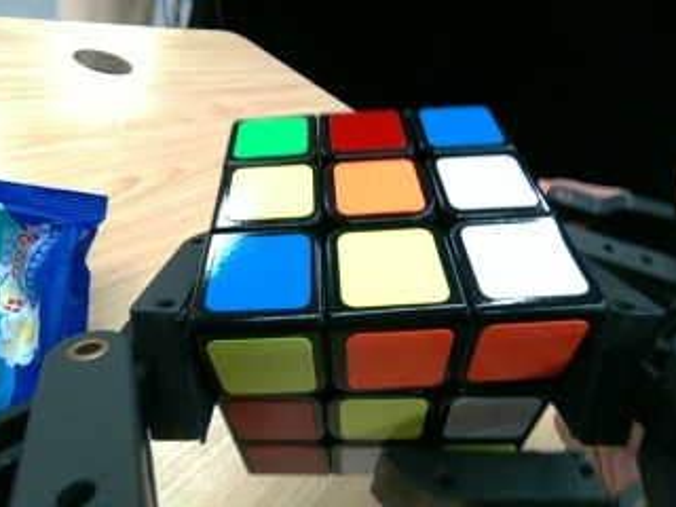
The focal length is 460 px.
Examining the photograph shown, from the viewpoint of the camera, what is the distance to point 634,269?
0.12 metres

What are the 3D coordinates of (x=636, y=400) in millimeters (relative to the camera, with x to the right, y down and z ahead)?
(47, 23, 73)

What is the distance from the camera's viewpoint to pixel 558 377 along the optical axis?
0.250 feet

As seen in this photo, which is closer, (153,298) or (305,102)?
(153,298)

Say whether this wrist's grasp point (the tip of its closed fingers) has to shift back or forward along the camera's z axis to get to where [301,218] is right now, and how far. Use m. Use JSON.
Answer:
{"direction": "back", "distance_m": 0.032}

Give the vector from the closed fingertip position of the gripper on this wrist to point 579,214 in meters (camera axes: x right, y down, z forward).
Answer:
(0.066, -0.014, 0.028)

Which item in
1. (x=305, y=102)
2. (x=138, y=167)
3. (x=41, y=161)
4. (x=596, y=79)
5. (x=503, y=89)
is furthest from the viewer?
(x=503, y=89)

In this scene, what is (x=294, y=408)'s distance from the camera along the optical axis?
8.1 cm

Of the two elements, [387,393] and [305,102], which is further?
[305,102]

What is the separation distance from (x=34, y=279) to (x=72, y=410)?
13.5cm

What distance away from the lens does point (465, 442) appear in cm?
8.9

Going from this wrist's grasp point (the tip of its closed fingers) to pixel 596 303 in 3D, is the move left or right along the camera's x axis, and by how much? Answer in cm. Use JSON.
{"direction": "right", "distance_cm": 3.1}

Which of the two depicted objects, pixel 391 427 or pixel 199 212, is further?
pixel 199 212

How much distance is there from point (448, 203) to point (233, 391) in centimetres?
5.0

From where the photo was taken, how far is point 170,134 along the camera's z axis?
354mm

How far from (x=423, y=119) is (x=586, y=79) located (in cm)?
93.3

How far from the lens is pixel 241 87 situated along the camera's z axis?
0.48 meters

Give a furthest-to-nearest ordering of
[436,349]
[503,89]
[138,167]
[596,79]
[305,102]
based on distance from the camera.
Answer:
[503,89] → [596,79] → [305,102] → [138,167] → [436,349]

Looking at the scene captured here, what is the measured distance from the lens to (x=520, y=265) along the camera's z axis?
0.235 feet

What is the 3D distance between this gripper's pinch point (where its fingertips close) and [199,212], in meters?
0.21

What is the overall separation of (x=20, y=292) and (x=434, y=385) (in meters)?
0.17

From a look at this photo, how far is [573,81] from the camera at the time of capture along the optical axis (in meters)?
0.88

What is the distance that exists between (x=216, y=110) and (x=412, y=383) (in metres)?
0.39

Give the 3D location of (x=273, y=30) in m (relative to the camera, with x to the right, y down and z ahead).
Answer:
(-0.177, -0.611, 1.248)

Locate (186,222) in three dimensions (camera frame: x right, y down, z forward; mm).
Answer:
(-94, -19, 283)

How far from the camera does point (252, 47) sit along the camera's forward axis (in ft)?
1.95

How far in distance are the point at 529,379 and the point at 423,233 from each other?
29 millimetres
